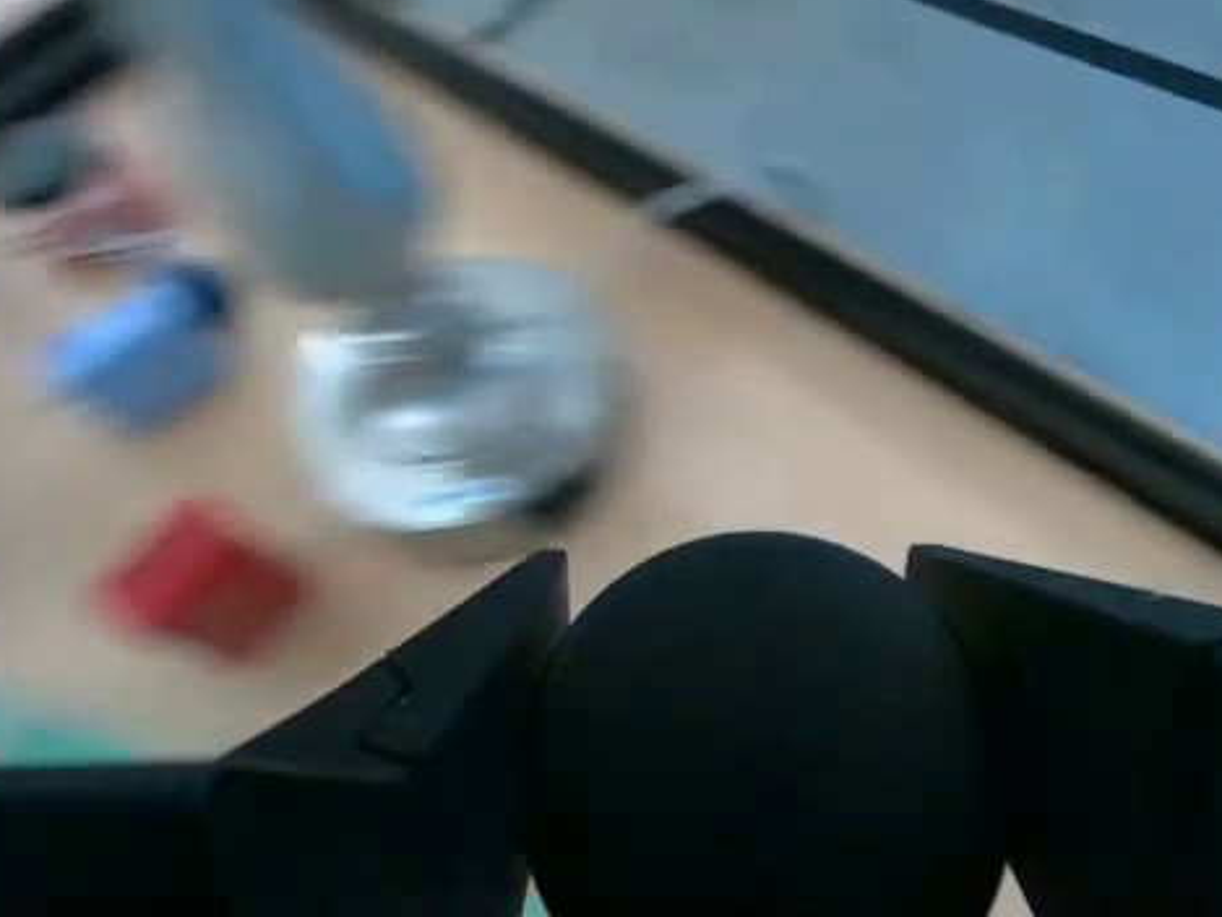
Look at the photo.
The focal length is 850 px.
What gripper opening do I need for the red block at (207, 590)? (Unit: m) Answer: I'd say 0.055 m.
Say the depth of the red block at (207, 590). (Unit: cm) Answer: I'd estimate 28.4 cm.
